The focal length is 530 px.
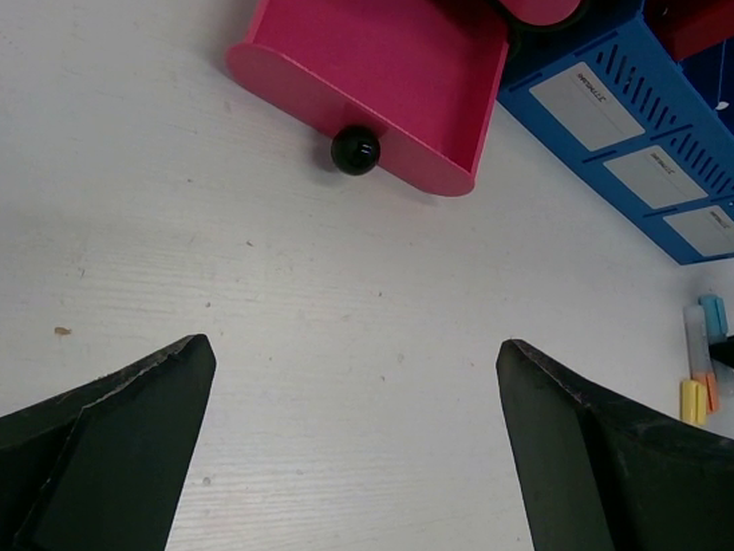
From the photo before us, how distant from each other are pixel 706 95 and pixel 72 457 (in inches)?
18.45

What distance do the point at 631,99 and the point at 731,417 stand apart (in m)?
0.428

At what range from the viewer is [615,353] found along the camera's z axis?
48.9cm

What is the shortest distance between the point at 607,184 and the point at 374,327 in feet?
0.952

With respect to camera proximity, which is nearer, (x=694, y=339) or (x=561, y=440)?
(x=561, y=440)

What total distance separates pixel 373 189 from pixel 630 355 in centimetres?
31.9

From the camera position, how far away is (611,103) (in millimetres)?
404

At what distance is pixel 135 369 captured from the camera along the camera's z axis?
115mm

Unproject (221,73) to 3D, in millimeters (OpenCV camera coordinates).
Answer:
(-85, -118, 311)

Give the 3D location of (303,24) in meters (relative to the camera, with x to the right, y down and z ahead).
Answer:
(-0.040, -0.157, 0.334)

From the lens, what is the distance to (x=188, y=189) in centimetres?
29.1

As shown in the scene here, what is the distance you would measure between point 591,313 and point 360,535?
0.955ft

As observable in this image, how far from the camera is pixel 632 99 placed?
393 mm

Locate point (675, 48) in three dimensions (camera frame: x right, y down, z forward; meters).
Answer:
(0.210, -0.154, 0.356)

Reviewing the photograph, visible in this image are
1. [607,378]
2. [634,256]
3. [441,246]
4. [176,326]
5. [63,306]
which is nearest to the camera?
[63,306]

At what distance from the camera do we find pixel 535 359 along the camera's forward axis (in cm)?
12.1

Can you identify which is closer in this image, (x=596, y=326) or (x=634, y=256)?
(x=596, y=326)

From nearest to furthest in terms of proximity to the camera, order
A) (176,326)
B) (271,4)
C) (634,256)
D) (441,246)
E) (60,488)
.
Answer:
(60,488) < (176,326) < (271,4) < (441,246) < (634,256)

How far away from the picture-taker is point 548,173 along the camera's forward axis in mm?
470

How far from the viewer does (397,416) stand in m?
0.346

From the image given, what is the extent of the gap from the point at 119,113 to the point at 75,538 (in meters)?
0.246

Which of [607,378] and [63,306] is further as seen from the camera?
[607,378]

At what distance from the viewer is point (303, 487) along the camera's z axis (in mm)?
303
